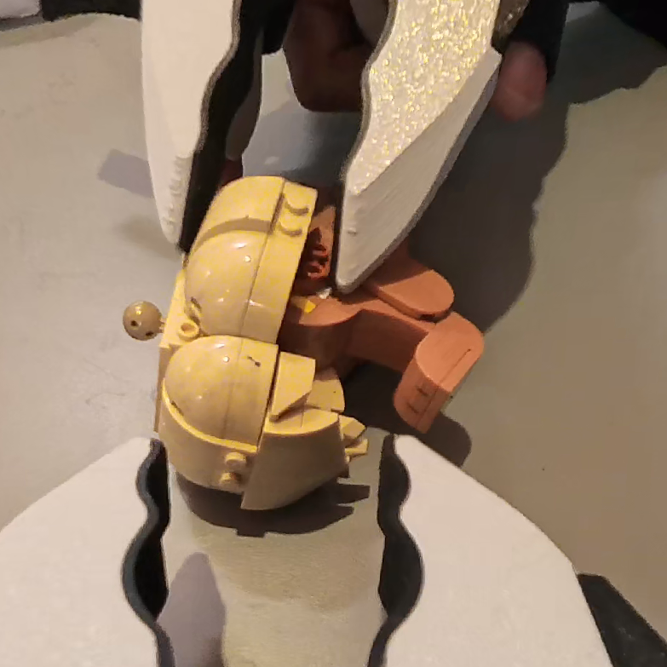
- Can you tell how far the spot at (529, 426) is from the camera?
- around 0.200 metres
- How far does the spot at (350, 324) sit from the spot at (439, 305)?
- around 0.022 metres
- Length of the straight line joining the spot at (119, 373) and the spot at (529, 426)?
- around 0.121 metres
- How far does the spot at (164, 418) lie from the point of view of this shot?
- around 0.155 metres
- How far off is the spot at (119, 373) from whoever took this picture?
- around 0.205 metres
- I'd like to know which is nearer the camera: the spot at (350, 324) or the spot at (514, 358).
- the spot at (350, 324)
